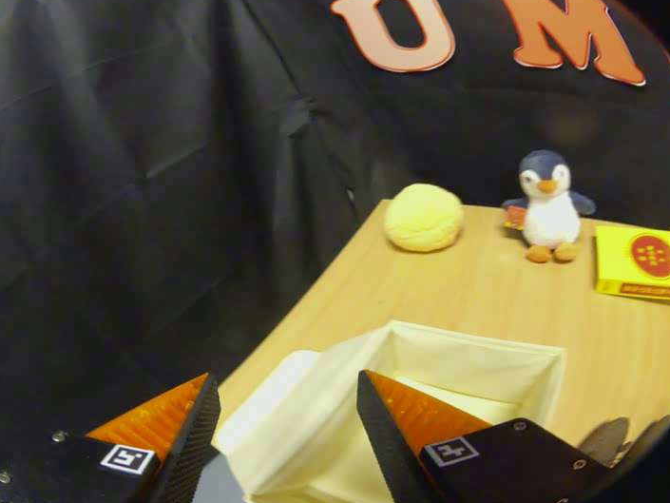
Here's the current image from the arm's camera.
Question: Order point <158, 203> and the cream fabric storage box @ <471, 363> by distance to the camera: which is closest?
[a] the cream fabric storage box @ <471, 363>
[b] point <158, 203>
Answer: a

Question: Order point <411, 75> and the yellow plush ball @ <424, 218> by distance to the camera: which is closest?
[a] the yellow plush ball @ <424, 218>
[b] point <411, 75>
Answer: a

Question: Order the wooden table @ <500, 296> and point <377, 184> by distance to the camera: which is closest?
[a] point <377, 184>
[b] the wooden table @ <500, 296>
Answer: b

